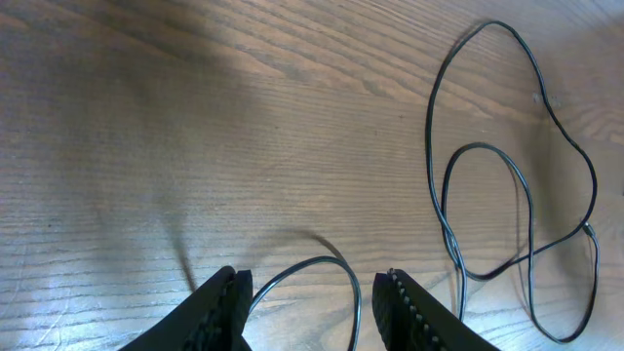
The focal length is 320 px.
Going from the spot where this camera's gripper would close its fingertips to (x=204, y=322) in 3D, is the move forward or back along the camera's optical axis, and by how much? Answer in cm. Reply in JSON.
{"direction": "back", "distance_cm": 3.2}

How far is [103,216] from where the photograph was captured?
19.3 cm

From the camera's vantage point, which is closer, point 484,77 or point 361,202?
point 361,202

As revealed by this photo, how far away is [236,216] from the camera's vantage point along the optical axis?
9.19 inches

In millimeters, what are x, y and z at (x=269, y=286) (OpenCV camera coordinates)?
(-34, 85, 243)

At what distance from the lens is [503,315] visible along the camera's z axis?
1.294 ft

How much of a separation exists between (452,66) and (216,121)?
280 millimetres

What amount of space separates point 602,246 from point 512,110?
0.339 m

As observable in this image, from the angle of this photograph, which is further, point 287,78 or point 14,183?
point 287,78

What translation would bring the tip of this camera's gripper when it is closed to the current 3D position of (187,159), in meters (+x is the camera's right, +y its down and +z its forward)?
(-0.086, -0.045, 0.123)

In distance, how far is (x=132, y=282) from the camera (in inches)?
7.81

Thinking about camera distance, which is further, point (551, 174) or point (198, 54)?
point (551, 174)

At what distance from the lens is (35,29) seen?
0.590ft

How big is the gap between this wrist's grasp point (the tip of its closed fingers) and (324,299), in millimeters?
187

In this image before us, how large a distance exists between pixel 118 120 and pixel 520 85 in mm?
481

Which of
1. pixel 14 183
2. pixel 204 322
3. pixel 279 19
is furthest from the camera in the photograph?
pixel 279 19

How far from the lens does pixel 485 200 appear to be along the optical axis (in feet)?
1.260

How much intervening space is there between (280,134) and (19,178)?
16.2 cm

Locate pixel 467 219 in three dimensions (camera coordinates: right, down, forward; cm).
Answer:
(17.8, 5.1, 36.5)

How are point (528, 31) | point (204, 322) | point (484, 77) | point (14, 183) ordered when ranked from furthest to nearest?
point (528, 31) → point (484, 77) → point (14, 183) → point (204, 322)

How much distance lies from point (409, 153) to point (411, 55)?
0.104 metres

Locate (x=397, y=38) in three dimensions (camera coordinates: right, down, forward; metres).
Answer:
(0.085, -0.140, 0.322)

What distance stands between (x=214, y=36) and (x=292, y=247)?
17.0 centimetres

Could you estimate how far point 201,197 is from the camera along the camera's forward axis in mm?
222

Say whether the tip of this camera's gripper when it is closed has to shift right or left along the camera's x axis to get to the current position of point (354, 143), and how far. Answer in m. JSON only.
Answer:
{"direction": "right", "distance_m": 0.038}

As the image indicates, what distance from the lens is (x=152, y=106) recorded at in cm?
20.8

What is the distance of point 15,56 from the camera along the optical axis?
17.5cm
